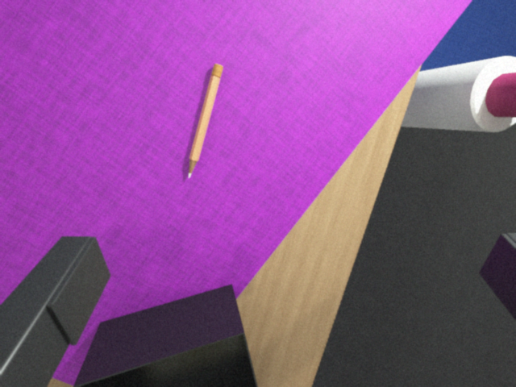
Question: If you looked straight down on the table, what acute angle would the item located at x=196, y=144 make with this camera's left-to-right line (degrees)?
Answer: 73°

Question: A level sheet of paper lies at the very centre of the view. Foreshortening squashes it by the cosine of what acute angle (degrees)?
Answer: 19°

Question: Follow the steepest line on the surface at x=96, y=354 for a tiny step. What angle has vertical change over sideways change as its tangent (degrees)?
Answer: 90°

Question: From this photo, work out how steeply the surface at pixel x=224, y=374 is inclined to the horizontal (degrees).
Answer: 0°

